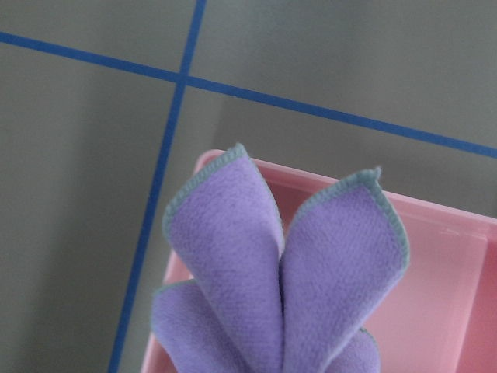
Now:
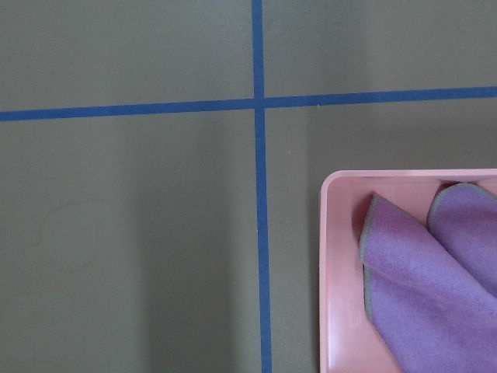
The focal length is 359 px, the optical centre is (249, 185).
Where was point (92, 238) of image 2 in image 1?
out of view
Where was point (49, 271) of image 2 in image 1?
out of view
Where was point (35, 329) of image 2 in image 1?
out of view
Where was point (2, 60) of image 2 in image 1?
out of view
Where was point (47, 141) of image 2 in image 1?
out of view
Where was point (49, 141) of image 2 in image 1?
out of view
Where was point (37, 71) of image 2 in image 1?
out of view
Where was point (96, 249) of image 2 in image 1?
out of view
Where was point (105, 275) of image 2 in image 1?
out of view
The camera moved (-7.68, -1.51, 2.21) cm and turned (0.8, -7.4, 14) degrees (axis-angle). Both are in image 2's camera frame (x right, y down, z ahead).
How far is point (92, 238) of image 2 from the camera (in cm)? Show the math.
Match in image 1: out of view, so can't triangulate
Depth by eye ≈ 36.2 cm
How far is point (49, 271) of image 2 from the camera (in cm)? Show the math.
Match in image 1: out of view, so can't triangulate
Depth by eye ≈ 36.7 cm
